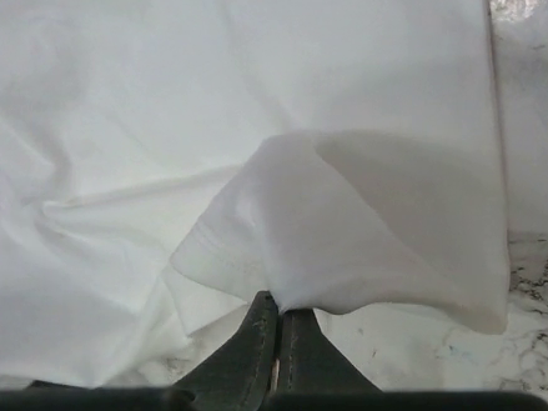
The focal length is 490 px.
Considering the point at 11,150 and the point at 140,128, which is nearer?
the point at 140,128

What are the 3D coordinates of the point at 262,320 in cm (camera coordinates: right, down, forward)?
(-0.3, 2.7, 11.4)

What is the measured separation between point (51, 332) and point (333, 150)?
30.5 cm

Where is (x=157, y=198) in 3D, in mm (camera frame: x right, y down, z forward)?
(-75, -4, 324)

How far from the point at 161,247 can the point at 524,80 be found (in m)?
0.248

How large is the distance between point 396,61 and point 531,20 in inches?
2.07

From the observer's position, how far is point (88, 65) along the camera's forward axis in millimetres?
330

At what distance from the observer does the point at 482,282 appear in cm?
20.7

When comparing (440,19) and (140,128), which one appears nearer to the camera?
(440,19)

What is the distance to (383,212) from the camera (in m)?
0.222

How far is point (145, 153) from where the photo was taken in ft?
1.058

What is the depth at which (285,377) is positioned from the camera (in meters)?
0.082

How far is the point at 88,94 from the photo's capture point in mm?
339

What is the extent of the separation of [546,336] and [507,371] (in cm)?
2.7

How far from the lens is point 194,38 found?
10.64 inches

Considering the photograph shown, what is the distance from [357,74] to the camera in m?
0.217

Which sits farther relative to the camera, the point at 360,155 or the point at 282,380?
the point at 360,155

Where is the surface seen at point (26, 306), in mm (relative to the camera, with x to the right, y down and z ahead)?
(-214, 88, 432)

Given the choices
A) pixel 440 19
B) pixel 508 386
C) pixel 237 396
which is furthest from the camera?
pixel 508 386

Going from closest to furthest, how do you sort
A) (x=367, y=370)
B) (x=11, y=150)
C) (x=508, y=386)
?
1. (x=508, y=386)
2. (x=367, y=370)
3. (x=11, y=150)

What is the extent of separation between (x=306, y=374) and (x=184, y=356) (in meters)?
0.298

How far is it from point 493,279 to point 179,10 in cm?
21.0

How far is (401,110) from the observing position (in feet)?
0.688
